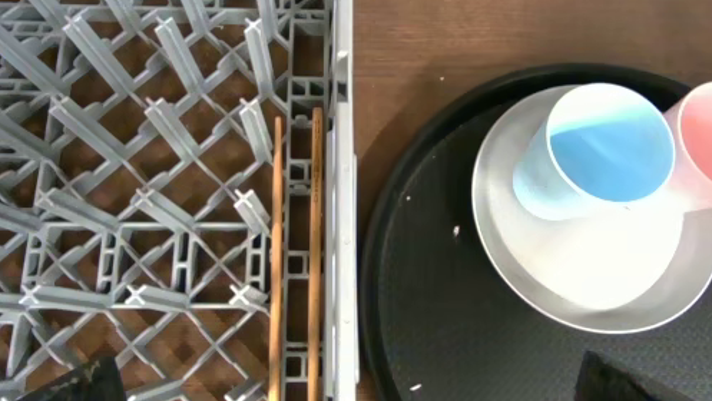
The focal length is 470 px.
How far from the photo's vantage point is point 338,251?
238mm

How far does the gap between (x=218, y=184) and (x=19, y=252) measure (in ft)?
0.467

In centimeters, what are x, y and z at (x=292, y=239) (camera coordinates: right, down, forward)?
(-4.4, 2.8, 32.7)

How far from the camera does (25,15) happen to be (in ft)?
1.191

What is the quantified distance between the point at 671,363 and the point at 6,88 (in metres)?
0.528

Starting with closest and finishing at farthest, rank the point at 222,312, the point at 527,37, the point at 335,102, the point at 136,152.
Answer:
the point at 335,102
the point at 222,312
the point at 136,152
the point at 527,37

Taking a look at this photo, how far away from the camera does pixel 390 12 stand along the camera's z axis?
0.399 metres

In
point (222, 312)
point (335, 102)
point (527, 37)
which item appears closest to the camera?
point (335, 102)

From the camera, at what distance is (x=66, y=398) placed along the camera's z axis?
7.6 centimetres

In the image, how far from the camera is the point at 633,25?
410 millimetres

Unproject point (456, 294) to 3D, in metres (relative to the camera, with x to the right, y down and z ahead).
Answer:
(0.072, 0.067, 0.333)

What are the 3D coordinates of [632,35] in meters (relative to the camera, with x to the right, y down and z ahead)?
(0.240, -0.144, 0.407)

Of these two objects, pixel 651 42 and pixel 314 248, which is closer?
pixel 314 248

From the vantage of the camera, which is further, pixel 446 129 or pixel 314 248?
pixel 446 129

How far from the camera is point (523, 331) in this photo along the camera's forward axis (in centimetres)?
32.9

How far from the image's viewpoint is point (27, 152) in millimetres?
314

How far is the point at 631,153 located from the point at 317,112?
0.211 m

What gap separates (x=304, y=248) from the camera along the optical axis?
32.5 centimetres

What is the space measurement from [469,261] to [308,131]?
15.2 cm

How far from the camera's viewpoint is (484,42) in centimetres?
39.6

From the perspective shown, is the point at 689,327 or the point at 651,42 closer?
the point at 689,327

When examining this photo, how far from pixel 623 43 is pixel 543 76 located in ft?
0.336

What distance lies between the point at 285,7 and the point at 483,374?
31.7 cm
